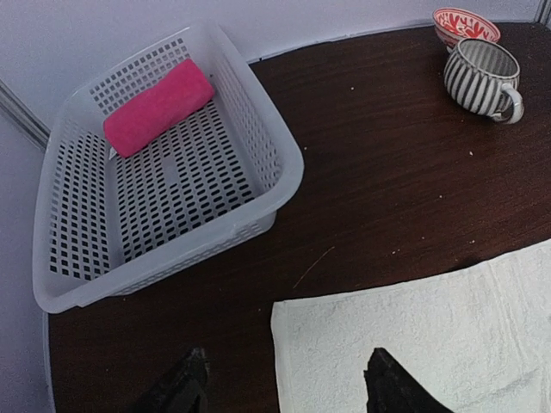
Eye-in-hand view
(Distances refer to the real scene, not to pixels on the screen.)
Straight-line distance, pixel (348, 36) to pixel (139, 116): 37 cm.
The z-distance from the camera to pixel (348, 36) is 43 cm.
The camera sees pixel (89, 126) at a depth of 36 cm.
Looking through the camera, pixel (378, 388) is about 8 cm away.
